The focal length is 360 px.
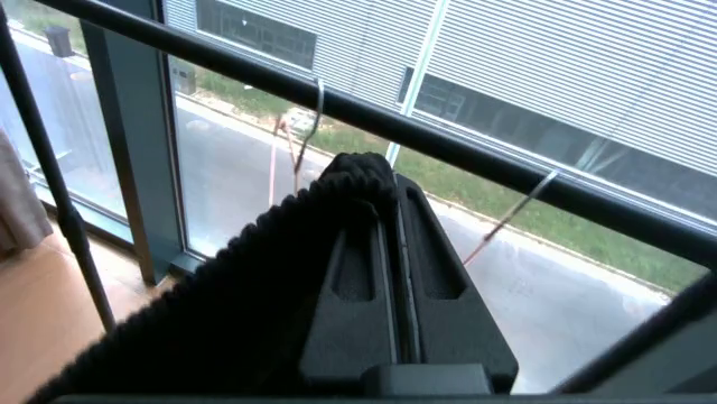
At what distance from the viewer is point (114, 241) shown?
4.167ft

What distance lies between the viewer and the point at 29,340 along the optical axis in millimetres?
1044

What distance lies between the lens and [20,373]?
0.98 metres

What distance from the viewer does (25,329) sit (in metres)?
1.06

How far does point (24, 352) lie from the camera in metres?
1.02

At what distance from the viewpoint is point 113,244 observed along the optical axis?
4.203ft

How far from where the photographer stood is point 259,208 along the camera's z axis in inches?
41.41

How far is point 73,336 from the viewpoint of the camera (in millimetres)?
1065
